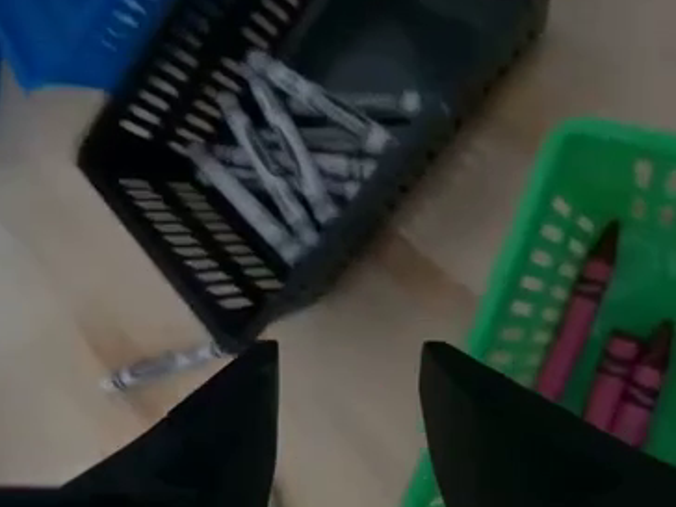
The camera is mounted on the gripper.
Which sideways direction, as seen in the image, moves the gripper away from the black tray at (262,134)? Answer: right
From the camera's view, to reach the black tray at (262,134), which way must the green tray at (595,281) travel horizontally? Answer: left
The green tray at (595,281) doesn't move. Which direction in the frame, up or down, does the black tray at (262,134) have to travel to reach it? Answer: down
